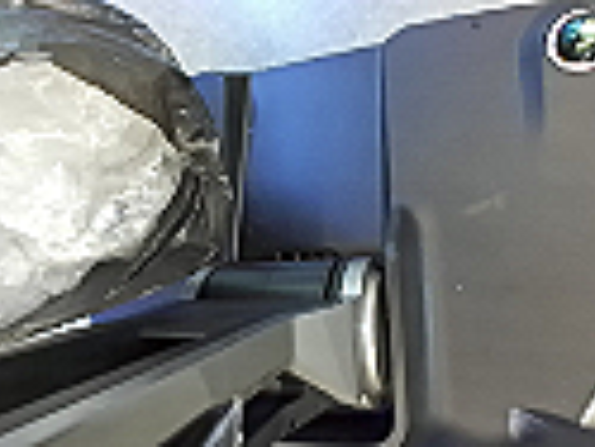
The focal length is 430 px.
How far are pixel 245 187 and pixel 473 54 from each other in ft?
0.977

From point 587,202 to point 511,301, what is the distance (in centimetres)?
11.1

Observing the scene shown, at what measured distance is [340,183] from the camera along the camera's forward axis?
485 mm

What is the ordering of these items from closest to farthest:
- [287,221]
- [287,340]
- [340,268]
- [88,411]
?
[88,411]
[287,340]
[340,268]
[287,221]

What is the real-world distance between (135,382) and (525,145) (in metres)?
0.375

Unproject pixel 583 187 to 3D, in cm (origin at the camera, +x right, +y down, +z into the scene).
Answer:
(25.5, -3.2, 37.2)

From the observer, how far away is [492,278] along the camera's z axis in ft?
1.279

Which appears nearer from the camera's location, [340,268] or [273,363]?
[273,363]

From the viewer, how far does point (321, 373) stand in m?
0.342

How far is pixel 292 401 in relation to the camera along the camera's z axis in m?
0.321

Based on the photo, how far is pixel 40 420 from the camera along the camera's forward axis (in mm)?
159

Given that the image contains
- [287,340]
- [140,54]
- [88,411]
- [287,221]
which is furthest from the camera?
[287,221]

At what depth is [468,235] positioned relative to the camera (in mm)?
401

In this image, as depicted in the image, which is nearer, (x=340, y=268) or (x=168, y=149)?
(x=168, y=149)

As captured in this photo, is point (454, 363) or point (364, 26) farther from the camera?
point (364, 26)

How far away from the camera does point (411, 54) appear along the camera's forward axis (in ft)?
1.438

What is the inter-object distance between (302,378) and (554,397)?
8.77 inches

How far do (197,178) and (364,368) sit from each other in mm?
210

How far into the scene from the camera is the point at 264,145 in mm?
544

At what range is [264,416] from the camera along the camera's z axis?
0.303 meters

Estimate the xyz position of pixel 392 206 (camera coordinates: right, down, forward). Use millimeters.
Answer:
(96, -17, 431)

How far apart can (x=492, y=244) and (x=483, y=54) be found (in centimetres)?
18.4

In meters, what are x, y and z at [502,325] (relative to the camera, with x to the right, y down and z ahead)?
(0.186, 0.093, 0.381)
